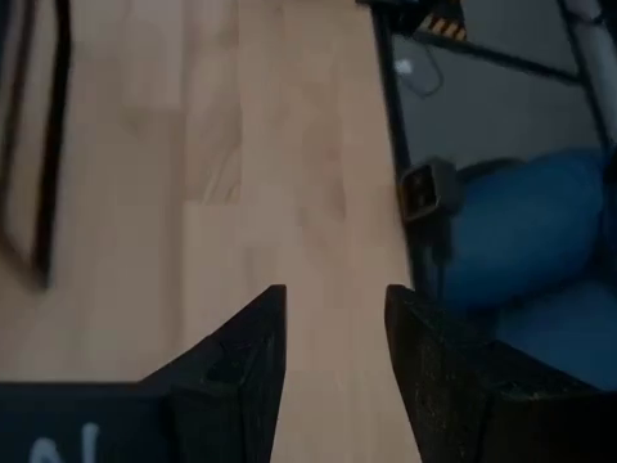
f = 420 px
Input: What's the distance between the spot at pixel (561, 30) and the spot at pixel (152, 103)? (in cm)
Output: Around 252.2 centimeters
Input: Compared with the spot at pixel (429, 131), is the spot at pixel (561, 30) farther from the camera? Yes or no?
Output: Yes
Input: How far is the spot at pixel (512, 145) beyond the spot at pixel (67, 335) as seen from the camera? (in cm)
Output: Around 144.9 centimeters
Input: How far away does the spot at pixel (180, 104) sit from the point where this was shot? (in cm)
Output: Around 34.6 centimeters
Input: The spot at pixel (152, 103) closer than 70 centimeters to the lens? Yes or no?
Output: Yes
